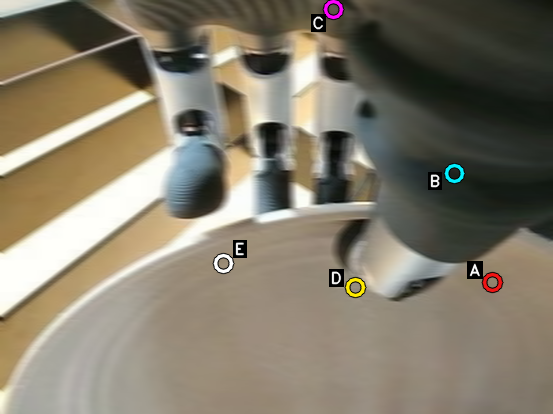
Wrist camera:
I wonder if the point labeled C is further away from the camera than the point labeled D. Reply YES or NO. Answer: NO
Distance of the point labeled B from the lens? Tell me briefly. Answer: 62 mm or so.
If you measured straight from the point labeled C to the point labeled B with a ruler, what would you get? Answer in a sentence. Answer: They're about 31 mm apart.
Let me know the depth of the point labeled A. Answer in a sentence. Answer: It's roughly 138 mm from the lens.
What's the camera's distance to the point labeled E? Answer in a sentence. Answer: That's 128 mm.
